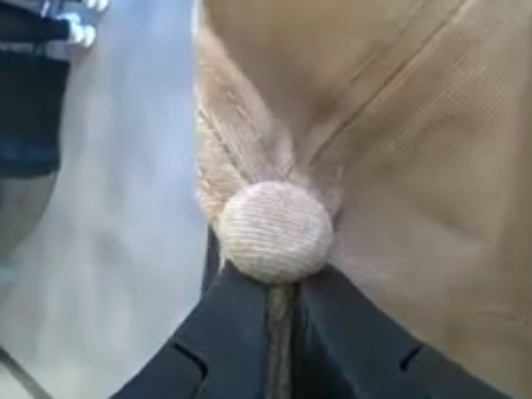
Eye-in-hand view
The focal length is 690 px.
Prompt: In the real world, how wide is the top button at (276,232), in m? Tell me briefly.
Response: A gripper closing on the top button at (276,232) needs an opening of about 0.016 metres.

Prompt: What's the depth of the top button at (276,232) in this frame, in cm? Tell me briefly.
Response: The top button at (276,232) lies at roughly 9.6 centimetres from the camera.

